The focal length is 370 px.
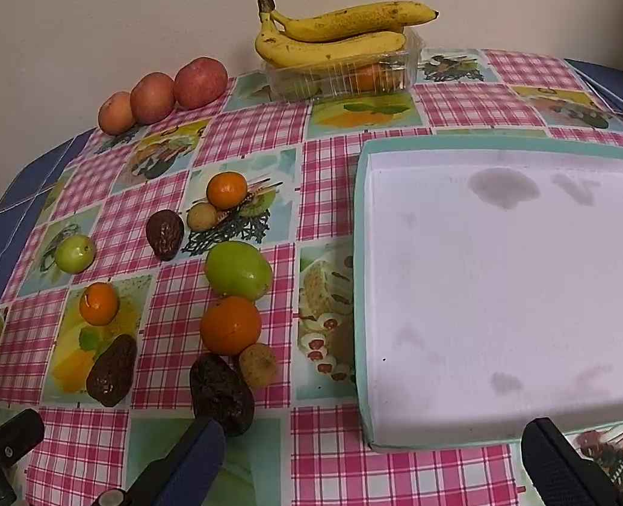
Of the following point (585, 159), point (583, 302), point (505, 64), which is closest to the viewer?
point (583, 302)

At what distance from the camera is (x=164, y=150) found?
16.20 inches

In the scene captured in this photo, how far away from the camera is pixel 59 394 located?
9.41 inches

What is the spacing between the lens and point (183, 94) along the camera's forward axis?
0.45m

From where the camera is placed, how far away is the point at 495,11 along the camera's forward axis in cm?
40.1

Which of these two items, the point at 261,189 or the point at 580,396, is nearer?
the point at 580,396

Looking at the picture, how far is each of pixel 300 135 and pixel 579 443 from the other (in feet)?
1.11

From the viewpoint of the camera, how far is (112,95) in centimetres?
48.4

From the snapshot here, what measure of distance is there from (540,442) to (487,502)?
98 millimetres

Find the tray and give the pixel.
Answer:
(518,420)

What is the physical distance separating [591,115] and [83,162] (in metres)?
0.67

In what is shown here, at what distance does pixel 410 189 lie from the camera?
0.902ft

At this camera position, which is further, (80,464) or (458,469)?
(80,464)

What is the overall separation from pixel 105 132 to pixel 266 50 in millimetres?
311

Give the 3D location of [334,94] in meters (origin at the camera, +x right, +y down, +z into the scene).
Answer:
(0.021, -0.181, 0.395)

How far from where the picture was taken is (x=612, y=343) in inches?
6.50

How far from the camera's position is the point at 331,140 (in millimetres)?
334

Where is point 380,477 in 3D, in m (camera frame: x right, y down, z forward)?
(0.032, 0.113, 0.160)
